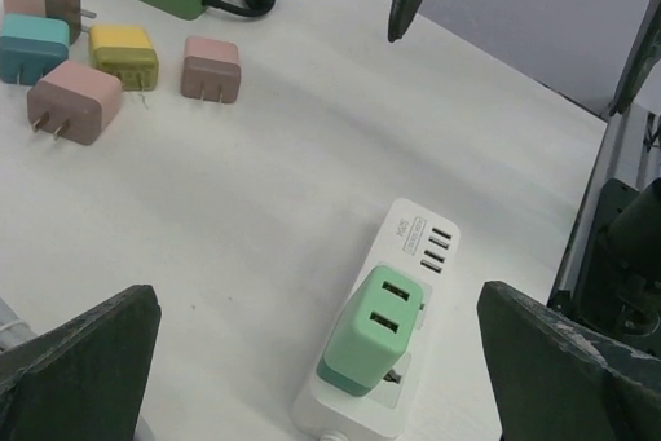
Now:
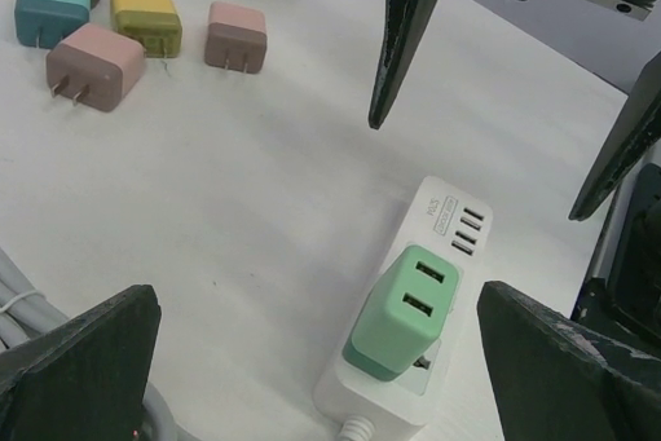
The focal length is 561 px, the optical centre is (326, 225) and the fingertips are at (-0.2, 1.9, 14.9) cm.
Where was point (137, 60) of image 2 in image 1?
[115, 94]
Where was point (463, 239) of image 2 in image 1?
[432, 258]
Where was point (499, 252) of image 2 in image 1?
[467, 269]
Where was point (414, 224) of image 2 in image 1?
[384, 245]
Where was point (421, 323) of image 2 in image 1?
[387, 340]
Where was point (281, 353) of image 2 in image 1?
[258, 373]
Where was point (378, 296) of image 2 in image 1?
[348, 315]
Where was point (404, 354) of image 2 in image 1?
[374, 369]
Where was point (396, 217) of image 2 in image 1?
[367, 239]
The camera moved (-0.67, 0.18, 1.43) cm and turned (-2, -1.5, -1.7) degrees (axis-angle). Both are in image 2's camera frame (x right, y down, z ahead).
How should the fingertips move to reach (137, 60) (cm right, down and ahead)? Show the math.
In image 1: (115, 94)
Lens distortion: small
Without the rotation = (115, 94) rotated by (2, 1.5, 1.7) degrees = (134, 68)
Disparity in y = 68 - 60 = 8 px, too small to triangulate
Estimated depth ≈ 34.2 cm
Right of the camera = (x - centre x) * depth / focal length = (137 - 326) * 34.2 / 561 = -11.5 cm
Down from the camera = (y - centre y) * depth / focal length = (60 - 225) * 34.2 / 561 = -10.1 cm
Offset = (right, down, depth) - fingertips = (-11.5, -10.1, 34.2) - (-0.2, 1.9, 14.9) = (-11.3, -12.0, 19.3) cm
Between the fingers? no
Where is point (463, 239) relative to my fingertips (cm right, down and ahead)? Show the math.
In image 1: (432, 258)
Lens distortion: small
Without the rotation = (432, 258) rotated by (2, 1.5, 1.7) degrees = (446, 242)
Disparity in x = 446 - 463 = -17 px
Pixels from centre = 446 - 326 = 120 px
Depth = (focal length * move right - pixels from centre * move ahead) / disparity = (561 * (-0.67) - 120 * 1.43) / (-17) = (-375.87 - 171.6) / (-17) = -547.47 / (-17) = 32.2 cm
Right of the camera = (x - centre x) * depth / focal length = (463 - 326) * 32.2 / 561 = 7.9 cm
Down from the camera = (y - centre y) * depth / focal length = (239 - 225) * 32.2 / 561 = 0.8 cm
Offset = (right, down, depth) - fingertips = (7.9, 0.8, 32.2) - (-0.2, 1.9, 14.9) = (8.1, -1.1, 17.3) cm
Between the fingers? no
